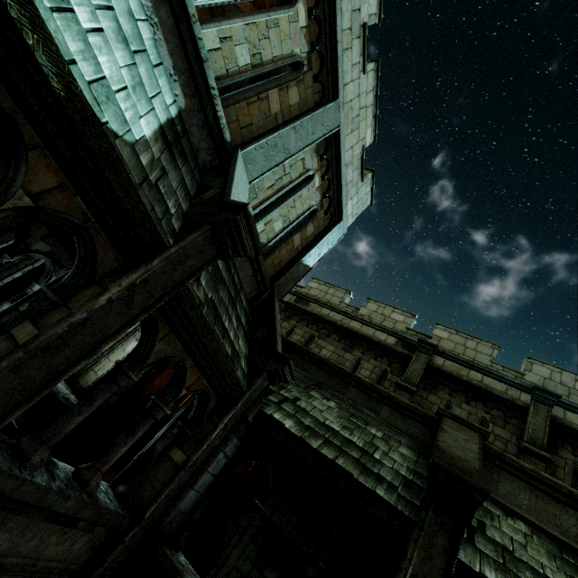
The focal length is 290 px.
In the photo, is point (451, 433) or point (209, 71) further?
point (451, 433)

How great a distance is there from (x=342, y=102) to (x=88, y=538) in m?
9.20

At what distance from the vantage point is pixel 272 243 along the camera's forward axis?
6867 millimetres

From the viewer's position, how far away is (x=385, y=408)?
662 cm

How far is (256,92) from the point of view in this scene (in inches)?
202

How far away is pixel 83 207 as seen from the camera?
2652 millimetres

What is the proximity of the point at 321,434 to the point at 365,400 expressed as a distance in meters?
1.96

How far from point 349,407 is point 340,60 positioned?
25.2ft

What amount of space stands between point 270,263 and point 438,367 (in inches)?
289

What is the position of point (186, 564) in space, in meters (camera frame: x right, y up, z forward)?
(-1.57, -4.23, 4.43)

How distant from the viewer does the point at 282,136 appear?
5699 millimetres

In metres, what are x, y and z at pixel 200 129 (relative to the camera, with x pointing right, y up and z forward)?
(-1.39, 2.51, 4.55)

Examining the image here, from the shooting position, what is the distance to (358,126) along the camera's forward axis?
25.9 ft

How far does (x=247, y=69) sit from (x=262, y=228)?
9.37 ft

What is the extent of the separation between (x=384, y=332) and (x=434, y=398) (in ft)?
9.56

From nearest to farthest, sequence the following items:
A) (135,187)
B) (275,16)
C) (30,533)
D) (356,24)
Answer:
1. (135,187)
2. (30,533)
3. (275,16)
4. (356,24)

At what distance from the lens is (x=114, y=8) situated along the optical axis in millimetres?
2723

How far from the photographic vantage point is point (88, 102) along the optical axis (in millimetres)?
2236

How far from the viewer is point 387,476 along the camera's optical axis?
15.5 ft

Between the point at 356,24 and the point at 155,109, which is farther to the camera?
the point at 356,24

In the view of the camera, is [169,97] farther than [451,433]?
No

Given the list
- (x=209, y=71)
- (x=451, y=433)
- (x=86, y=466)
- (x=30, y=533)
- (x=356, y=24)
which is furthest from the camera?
(x=356, y=24)

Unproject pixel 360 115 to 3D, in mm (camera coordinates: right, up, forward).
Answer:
(1936, 4688, 7793)
